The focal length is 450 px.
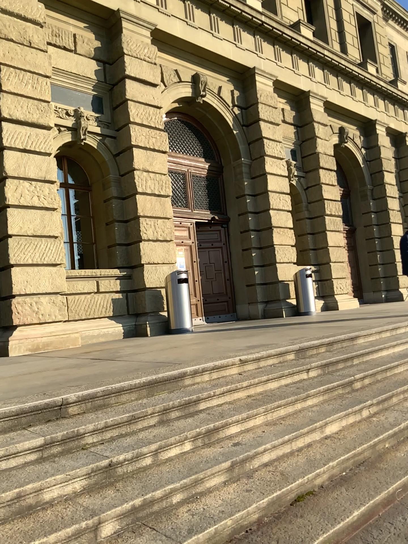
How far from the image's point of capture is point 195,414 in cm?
335

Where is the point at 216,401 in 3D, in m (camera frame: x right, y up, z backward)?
(0.11, -1.08, -3.59)

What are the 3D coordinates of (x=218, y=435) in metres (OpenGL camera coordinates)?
(0.11, -1.18, -3.12)

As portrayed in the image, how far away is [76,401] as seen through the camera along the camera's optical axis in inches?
125

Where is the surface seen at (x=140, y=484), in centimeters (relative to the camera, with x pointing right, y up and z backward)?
(-35, -122, -252)

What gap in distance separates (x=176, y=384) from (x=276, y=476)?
1.19 metres

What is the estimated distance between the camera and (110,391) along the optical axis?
3438mm

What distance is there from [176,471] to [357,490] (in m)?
1.12

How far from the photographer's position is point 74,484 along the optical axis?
2432mm

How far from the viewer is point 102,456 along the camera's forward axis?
266 cm

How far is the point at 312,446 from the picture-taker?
322cm

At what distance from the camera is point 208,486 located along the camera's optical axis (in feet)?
8.58

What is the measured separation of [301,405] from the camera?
3783 mm

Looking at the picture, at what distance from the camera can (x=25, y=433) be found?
8.98 ft
